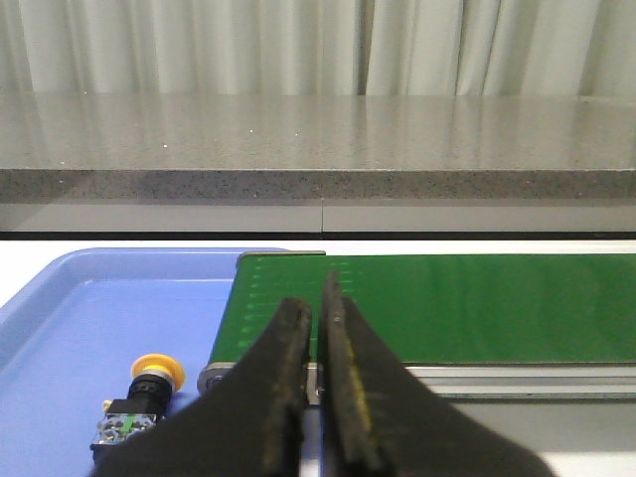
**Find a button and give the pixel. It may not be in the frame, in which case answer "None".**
(142, 395)

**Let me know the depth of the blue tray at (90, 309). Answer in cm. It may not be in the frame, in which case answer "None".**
about 48.1 cm

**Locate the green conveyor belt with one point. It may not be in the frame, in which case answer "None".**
(477, 303)

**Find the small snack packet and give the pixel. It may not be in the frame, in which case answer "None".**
None

